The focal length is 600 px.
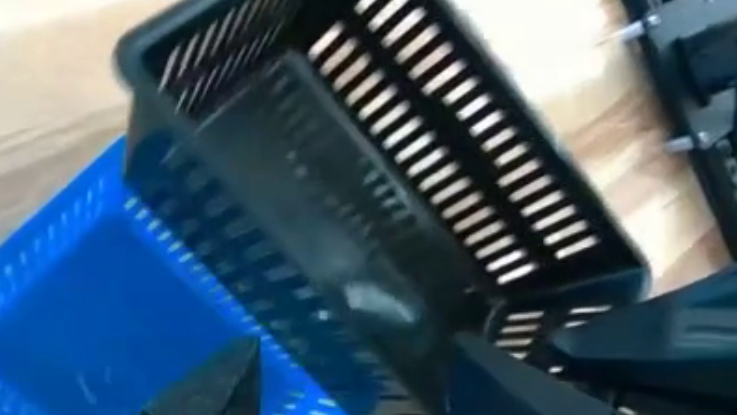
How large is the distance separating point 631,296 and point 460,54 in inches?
4.02

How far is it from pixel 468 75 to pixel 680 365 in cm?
11.0

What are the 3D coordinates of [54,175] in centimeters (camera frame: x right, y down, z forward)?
(-14.6, -1.5, 27.0)

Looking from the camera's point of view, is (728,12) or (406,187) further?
(728,12)

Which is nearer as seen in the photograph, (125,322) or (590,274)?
(590,274)

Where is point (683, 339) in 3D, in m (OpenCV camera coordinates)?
(0.088, 0.037, 0.175)

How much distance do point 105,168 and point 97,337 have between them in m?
0.083

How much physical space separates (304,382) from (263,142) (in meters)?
0.142

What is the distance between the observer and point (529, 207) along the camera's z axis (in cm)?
23.2

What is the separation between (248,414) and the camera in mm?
83

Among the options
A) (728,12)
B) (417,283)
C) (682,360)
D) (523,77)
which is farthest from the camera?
(728,12)

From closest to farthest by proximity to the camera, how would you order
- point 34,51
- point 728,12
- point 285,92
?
point 285,92 < point 34,51 < point 728,12

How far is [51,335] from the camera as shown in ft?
0.833

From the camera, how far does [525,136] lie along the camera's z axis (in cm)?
21.6

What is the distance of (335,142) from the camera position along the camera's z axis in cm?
23.5

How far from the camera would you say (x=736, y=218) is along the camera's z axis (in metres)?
0.579

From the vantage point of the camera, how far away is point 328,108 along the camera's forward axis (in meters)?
0.232

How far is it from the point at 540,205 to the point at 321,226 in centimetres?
8.1

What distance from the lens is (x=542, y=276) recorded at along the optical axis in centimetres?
24.3

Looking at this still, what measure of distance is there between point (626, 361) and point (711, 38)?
1.514ft

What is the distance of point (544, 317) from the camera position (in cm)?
23.9

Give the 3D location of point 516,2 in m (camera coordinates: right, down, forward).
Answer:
(0.112, -0.156, 0.490)

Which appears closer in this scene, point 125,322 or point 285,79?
point 285,79
